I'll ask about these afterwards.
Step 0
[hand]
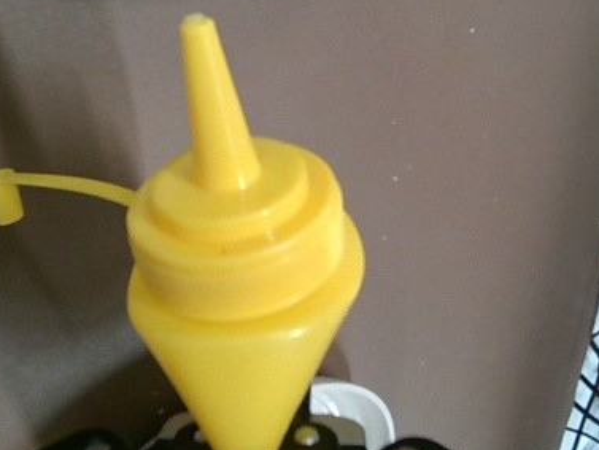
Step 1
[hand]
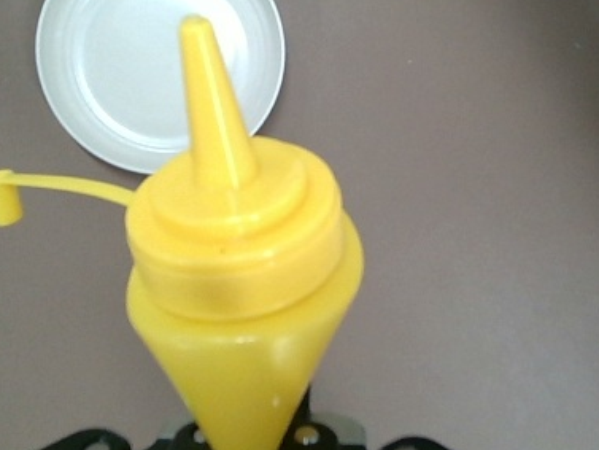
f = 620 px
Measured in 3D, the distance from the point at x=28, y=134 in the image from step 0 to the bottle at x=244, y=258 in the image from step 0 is 10.3 cm.
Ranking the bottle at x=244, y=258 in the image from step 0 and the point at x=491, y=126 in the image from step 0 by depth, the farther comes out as the point at x=491, y=126 in the image from step 0.
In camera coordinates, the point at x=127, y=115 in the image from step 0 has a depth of 18.3 cm.
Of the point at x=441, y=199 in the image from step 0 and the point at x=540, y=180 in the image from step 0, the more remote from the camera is the point at x=540, y=180 in the image from step 0.
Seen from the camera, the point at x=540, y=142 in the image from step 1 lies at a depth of 54.8 cm.
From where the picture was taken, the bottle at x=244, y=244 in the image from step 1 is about 10.1 cm away.
